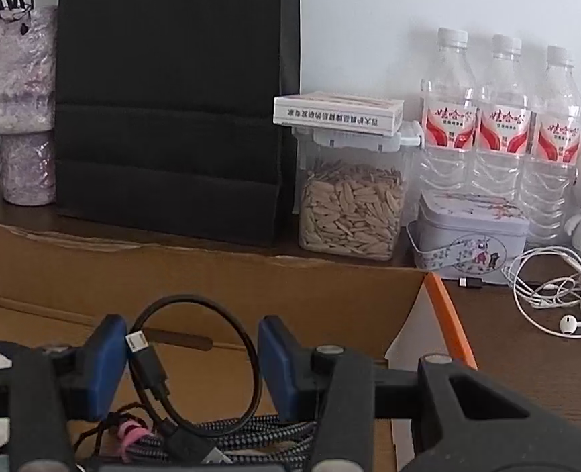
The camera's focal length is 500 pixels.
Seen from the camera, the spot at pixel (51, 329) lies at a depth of 315 millimeters.
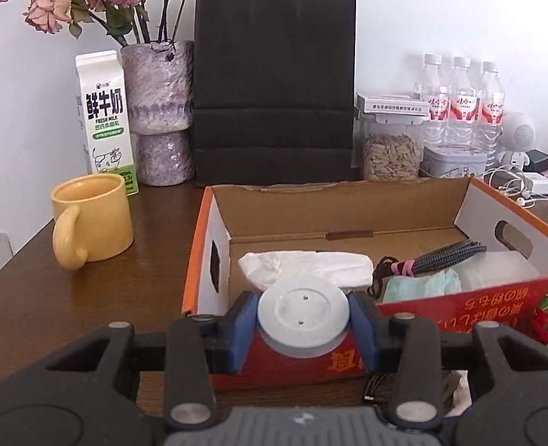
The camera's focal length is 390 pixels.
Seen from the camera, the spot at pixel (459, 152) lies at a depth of 592 millimeters.
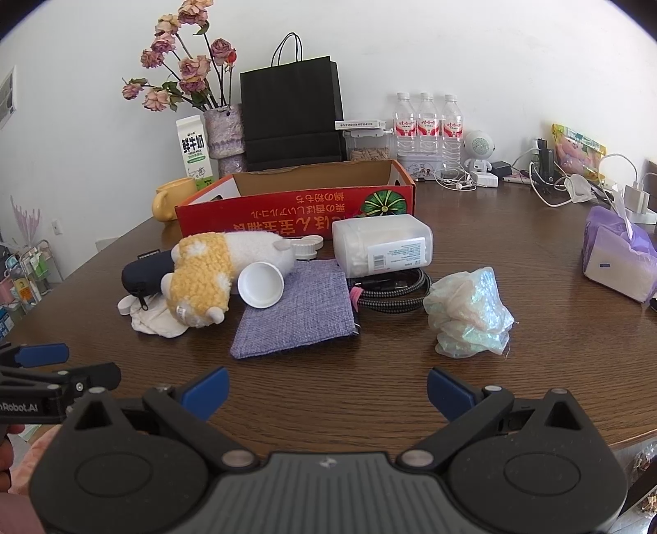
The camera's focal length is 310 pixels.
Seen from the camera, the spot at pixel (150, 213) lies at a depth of 1011 millimeters.
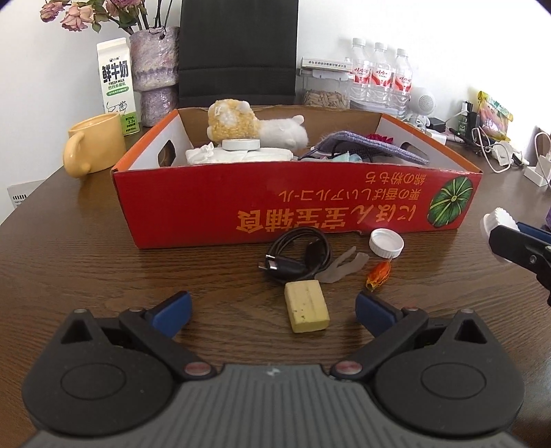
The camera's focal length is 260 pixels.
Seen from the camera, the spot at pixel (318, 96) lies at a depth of 494 millimeters.
